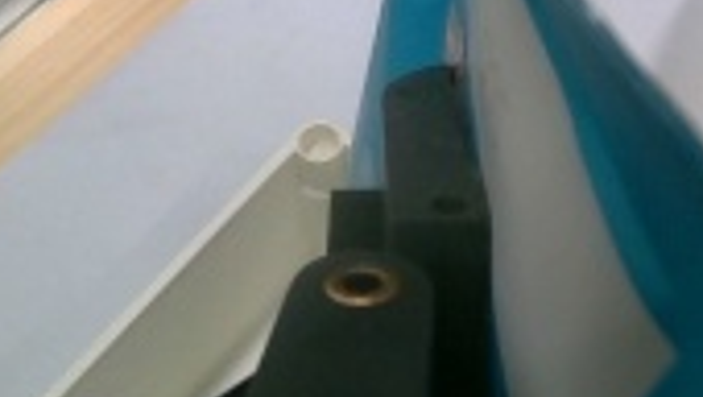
Seen from the camera, of the surface at (x=320, y=353) and the surface at (x=667, y=55) the further one is the surface at (x=667, y=55).
Depth-wise, the surface at (x=55, y=175) exceeds the surface at (x=316, y=225) by 59 millimeters.
By my estimate, the surface at (x=146, y=130) is 447 millimeters from the camera.
The depth of the surface at (x=349, y=121) is 444 millimeters.
In camera coordinates, the surface at (x=47, y=229) has a depth of 424 millimeters.
The Euclidean distance from the surface at (x=316, y=225) to the surface at (x=320, y=353) measures 313 millimeters.
